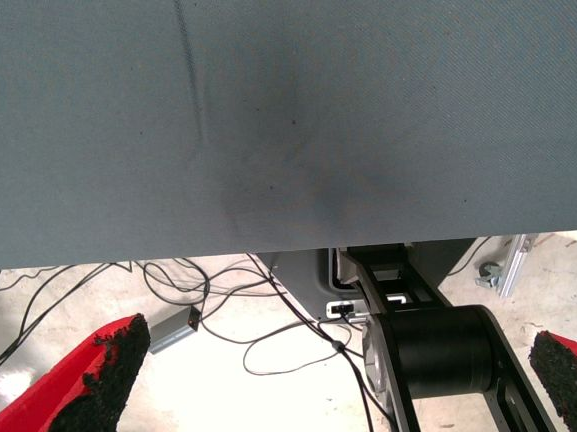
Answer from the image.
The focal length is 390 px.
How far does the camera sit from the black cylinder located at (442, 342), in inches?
19.8 in

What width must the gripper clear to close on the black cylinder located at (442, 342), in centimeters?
11.8 cm

